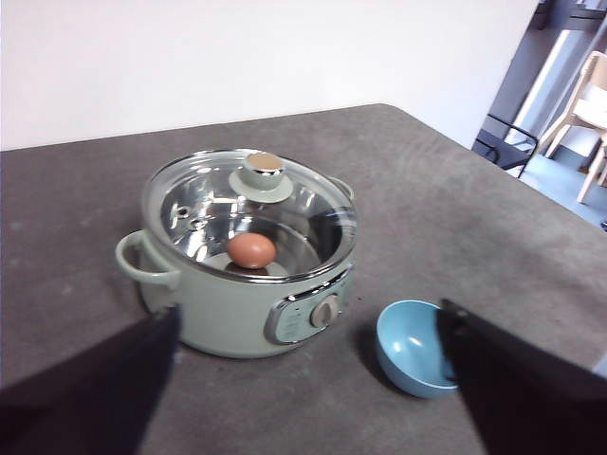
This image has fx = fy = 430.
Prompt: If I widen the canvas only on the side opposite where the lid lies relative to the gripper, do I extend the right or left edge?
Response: Right.

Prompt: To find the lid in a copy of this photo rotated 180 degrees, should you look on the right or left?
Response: Right.

